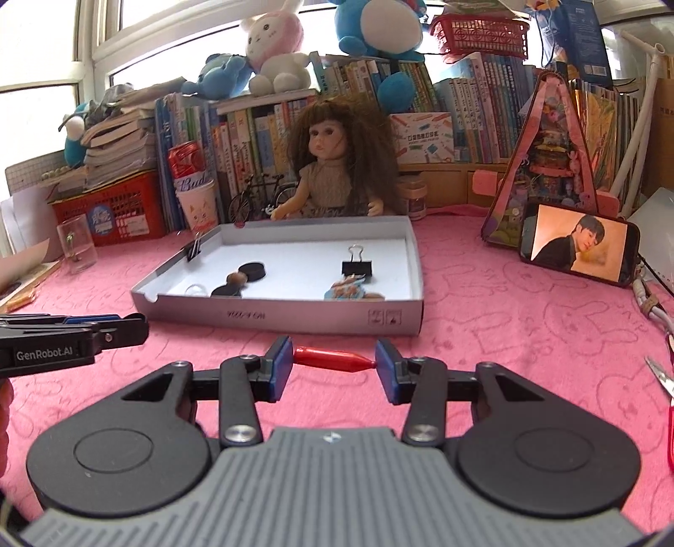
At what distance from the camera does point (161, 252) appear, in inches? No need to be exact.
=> 21 inches
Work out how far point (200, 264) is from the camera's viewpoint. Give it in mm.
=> 428 millimetres
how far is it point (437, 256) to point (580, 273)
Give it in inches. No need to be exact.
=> 8 inches
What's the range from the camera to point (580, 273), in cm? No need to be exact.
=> 30 centimetres
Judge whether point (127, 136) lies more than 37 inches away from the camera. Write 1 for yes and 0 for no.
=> 0
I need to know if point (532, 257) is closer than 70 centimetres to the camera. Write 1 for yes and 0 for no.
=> 1
